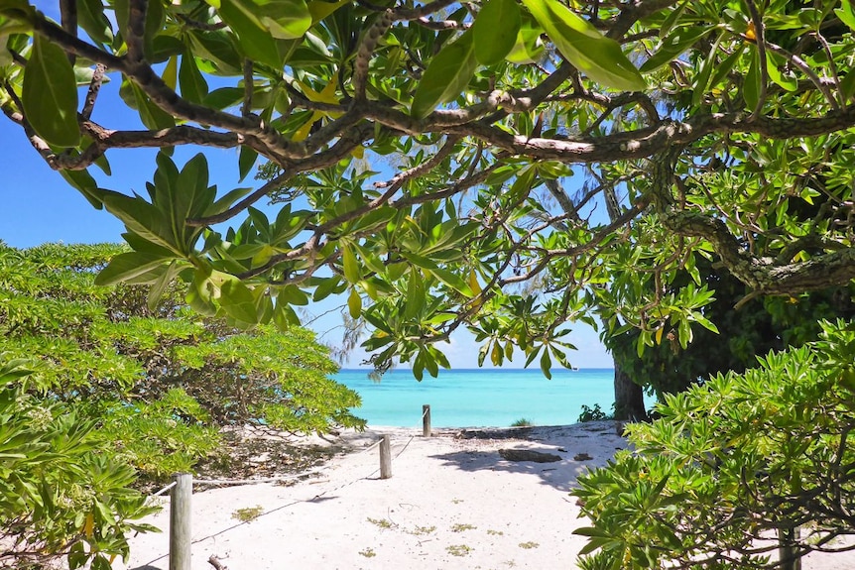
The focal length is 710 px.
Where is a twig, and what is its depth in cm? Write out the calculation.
Location: (93, 91)
Endpoints: (84, 119), (102, 63)
Size in pixels = √((102 - 84)² + (119 - 63)²) = 59 px
True size ≈ 8.6 cm
Depth = focal length × true size / size in pixels = 710 × 8.6 / 59 = 103.5 cm
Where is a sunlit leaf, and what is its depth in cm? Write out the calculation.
Location: (51, 94)
Endpoints: (41, 35), (60, 146)
Size in pixels = √((60 - 41)² + (146 - 35)²) = 113 px
True size ≈ 15.8 cm
Depth = focal length × true size / size in pixels = 710 × 15.8 / 113 = 99.3 cm
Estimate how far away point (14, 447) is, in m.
1.390
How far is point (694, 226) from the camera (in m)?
1.353
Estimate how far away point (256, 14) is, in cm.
96.2
